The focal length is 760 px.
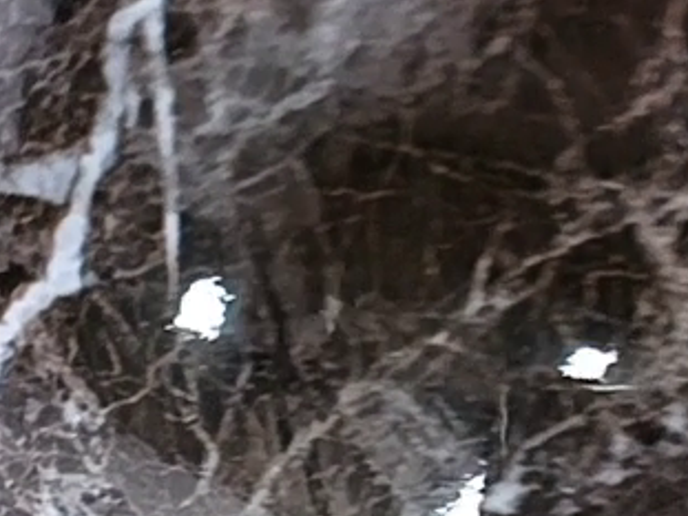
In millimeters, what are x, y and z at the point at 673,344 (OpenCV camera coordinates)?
(50, 14, 108)

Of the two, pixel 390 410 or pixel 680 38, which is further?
pixel 390 410

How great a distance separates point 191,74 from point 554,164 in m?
0.053

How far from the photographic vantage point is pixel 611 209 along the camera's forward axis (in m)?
0.101

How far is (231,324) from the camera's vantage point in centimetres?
12.1

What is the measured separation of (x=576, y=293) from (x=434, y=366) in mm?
25

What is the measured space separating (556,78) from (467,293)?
0.034 metres

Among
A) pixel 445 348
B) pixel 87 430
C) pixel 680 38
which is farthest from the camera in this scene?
pixel 87 430

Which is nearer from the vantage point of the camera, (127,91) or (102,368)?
(127,91)

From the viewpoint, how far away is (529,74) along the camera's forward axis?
0.096 m

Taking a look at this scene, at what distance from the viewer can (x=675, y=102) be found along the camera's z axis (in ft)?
0.307

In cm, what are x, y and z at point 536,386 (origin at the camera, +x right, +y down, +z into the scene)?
(3.0, 2.0, 11.5)

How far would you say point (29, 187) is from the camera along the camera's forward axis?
11.9 centimetres

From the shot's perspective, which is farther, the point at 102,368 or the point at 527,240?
the point at 102,368

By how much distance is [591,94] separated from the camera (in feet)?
0.314

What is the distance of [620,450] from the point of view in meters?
0.117

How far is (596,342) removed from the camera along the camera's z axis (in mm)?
110

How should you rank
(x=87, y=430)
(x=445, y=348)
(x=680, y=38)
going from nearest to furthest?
(x=680, y=38), (x=445, y=348), (x=87, y=430)

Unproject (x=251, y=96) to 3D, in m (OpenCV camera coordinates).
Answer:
(-0.013, -0.023, 0.105)

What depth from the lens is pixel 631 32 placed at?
91 mm

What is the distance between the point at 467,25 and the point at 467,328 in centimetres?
4.5

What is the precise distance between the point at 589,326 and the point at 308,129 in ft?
0.166
